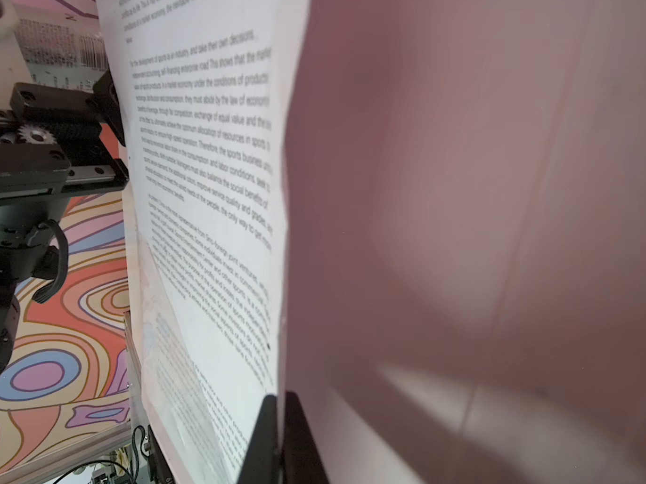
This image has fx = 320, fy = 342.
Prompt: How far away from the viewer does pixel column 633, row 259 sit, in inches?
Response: about 2.1 in

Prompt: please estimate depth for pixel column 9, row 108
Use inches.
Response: about 6.8 in

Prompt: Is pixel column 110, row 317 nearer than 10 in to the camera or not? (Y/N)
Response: N

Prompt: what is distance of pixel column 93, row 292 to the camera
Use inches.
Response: about 19.4 in

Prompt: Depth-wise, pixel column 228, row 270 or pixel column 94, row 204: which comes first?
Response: pixel column 228, row 270

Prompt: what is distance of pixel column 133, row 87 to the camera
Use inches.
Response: about 6.8 in

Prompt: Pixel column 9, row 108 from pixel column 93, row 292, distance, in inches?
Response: about 16.0 in

